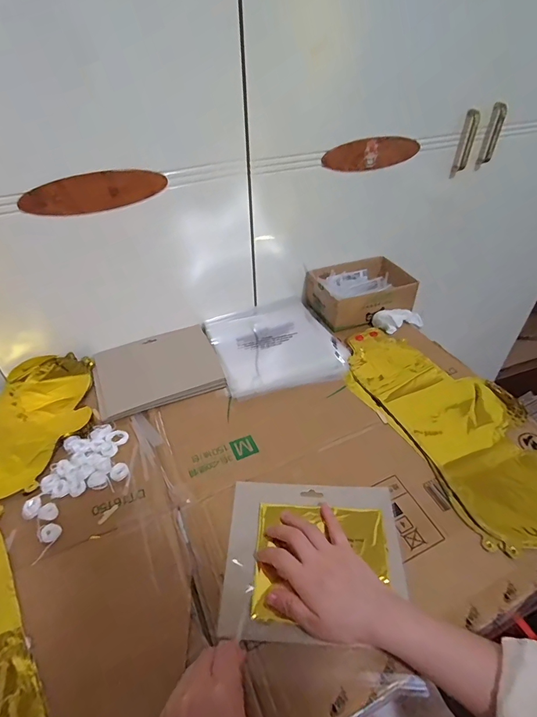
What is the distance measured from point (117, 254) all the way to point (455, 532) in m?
0.648

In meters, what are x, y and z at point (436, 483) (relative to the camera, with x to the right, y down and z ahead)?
(0.215, 0.159, 0.482)

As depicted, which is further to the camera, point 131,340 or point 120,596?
point 131,340

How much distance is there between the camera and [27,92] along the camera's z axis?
57.8 centimetres

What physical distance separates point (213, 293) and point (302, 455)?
365 millimetres

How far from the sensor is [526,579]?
0.405m

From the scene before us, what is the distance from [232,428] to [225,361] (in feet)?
0.480

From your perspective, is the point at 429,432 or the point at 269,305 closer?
the point at 429,432

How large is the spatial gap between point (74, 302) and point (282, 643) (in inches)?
22.51

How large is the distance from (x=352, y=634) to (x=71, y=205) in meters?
0.603

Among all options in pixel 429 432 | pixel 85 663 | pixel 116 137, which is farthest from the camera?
pixel 116 137

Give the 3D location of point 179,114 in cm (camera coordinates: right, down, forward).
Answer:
(-14.6, -40.1, 62.0)

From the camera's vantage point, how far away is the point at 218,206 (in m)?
0.646

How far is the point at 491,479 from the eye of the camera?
47.8 cm

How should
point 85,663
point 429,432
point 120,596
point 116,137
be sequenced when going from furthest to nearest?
point 116,137 → point 429,432 → point 120,596 → point 85,663

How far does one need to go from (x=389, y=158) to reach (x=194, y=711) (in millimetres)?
773

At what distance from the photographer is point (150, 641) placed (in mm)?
368

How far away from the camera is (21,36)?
54.9 centimetres

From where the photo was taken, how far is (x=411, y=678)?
0.342m

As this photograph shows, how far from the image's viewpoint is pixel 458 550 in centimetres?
42.5

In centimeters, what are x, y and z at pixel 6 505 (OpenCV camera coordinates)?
(-31.8, 17.8, 45.7)

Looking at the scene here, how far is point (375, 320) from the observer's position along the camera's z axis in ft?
2.359

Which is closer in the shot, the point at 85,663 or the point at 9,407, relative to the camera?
the point at 85,663
